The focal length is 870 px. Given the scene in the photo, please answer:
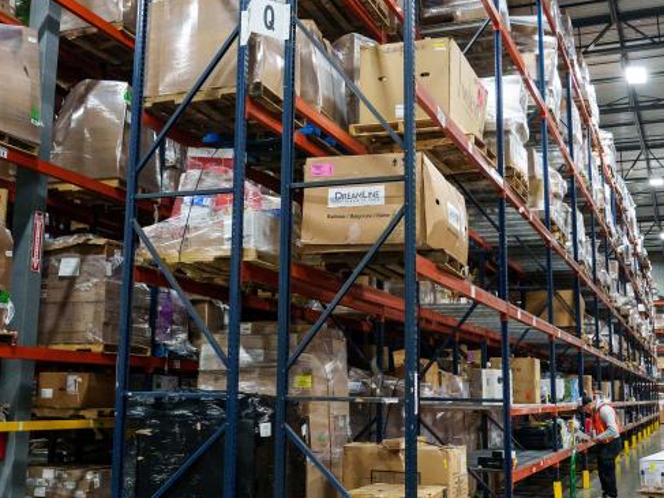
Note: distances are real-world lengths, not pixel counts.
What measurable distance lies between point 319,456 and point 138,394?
1329 mm

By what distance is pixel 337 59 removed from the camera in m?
6.47

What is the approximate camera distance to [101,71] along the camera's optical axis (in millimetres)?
8888

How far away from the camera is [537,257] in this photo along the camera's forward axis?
11633 millimetres

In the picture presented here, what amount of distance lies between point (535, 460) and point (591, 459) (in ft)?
21.9

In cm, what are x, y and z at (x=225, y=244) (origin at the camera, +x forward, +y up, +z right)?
(534, 3, -66)

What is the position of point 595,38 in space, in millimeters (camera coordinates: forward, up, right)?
(17774, 4323, 5404)

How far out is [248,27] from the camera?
5.04 meters

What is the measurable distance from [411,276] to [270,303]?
3610mm

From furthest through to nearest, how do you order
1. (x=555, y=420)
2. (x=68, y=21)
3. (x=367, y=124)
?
1. (x=555, y=420)
2. (x=68, y=21)
3. (x=367, y=124)

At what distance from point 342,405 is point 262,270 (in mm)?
1215

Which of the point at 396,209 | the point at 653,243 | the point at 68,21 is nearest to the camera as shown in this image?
the point at 396,209

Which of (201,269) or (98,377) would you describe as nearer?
(201,269)

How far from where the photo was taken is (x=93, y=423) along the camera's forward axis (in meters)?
7.51

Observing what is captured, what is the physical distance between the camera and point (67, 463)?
26.9 ft

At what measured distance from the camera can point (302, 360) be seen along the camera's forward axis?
5.80m

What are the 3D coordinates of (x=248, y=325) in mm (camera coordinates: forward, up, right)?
(6059, -527, -580)

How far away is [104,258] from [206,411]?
107 inches

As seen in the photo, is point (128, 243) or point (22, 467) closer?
point (128, 243)

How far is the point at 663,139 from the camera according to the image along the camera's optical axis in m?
25.3

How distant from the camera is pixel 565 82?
12.5 meters

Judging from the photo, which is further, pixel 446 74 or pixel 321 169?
pixel 446 74

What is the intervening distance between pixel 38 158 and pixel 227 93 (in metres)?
2.14
